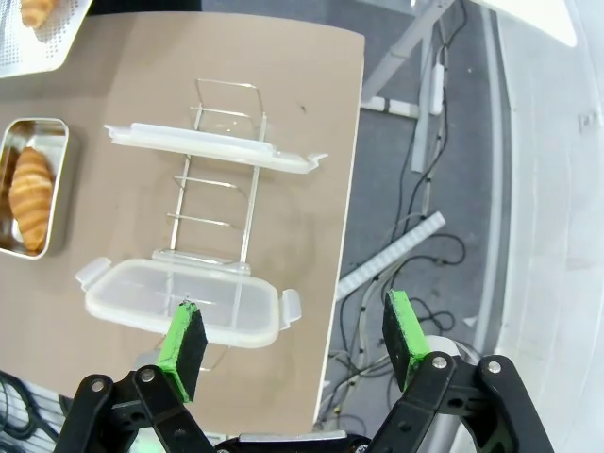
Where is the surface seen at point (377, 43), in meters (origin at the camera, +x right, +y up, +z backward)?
(0.339, 0.877, -1.416)

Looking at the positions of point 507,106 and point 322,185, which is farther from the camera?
point 507,106

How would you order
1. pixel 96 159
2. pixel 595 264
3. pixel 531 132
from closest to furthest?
pixel 96 159
pixel 595 264
pixel 531 132

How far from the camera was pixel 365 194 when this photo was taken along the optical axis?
4.361 ft

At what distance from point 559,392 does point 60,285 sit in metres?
1.440

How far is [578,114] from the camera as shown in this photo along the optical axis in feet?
3.055

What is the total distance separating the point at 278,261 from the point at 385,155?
1.051 m

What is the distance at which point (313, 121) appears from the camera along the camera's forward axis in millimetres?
442

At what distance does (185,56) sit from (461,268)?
1315 millimetres

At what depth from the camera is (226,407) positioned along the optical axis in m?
0.401

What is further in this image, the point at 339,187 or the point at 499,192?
the point at 499,192

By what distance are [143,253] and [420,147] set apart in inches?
49.06

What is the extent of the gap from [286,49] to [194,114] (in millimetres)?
161

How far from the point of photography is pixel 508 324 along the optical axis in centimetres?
129.1

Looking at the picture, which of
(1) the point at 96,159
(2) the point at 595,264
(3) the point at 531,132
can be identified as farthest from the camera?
(3) the point at 531,132

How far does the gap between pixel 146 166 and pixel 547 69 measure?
1.532 metres

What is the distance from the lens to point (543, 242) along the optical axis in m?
1.135

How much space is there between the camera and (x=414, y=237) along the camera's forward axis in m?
1.325

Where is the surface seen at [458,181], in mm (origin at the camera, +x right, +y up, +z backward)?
(667, 216, -1386)

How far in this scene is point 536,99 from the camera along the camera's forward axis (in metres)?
1.178

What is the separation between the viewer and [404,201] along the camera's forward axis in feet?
4.411

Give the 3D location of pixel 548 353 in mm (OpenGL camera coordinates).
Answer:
(912, -459, -996)
